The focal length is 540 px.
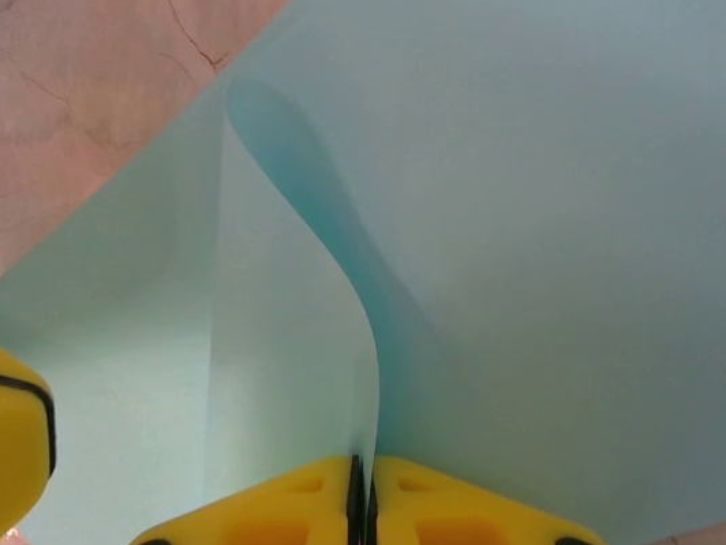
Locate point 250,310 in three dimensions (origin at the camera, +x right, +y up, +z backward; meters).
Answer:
(-0.020, -0.007, -0.097)

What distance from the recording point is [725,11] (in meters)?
0.063

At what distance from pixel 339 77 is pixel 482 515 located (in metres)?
0.066

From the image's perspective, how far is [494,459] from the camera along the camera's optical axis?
0.274 ft

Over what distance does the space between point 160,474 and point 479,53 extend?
105 mm

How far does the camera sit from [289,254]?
92 mm

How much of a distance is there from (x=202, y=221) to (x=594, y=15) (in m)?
0.071

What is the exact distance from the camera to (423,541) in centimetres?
6.8

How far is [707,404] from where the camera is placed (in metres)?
0.070

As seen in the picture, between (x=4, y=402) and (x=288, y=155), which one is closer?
(x=4, y=402)

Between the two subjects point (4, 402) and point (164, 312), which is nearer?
point (4, 402)

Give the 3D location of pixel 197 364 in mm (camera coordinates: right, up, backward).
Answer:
(-33, -18, -105)

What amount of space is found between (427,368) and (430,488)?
0.72 inches

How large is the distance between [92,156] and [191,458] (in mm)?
66

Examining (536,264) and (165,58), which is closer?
(536,264)

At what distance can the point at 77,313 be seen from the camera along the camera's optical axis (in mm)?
118

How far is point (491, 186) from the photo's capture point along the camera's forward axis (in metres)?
0.077

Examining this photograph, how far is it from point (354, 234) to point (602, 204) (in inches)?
1.45

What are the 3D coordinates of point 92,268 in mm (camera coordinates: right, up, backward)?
(-58, 1, -114)

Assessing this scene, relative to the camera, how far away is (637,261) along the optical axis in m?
0.071

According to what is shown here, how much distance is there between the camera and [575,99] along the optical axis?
0.071m
